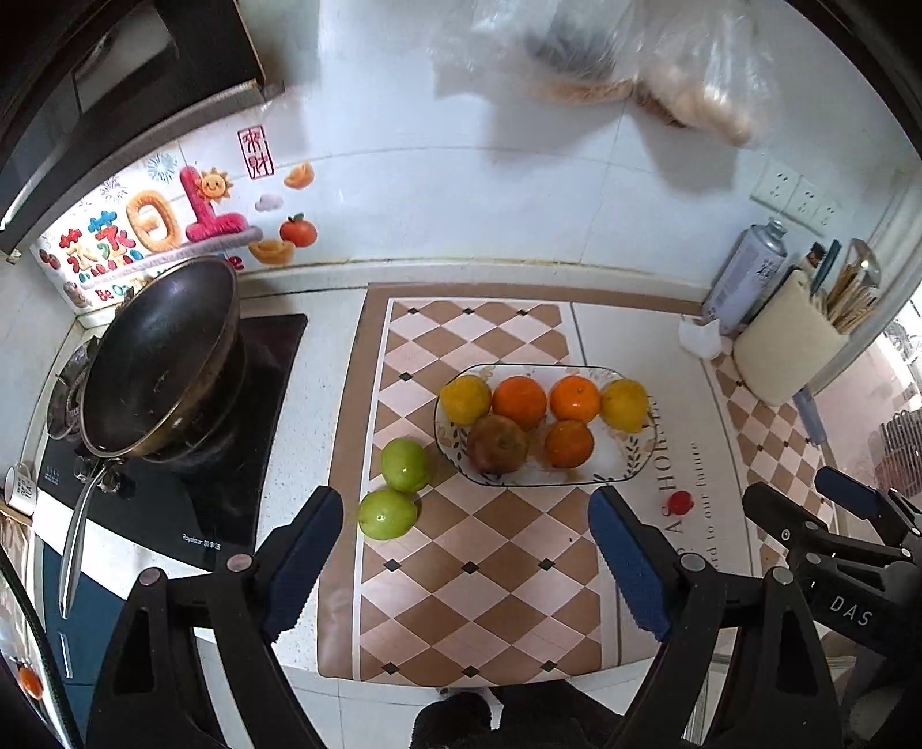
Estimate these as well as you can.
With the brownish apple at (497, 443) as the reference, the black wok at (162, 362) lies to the left in the picture.
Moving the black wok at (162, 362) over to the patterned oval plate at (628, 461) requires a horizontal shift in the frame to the right.
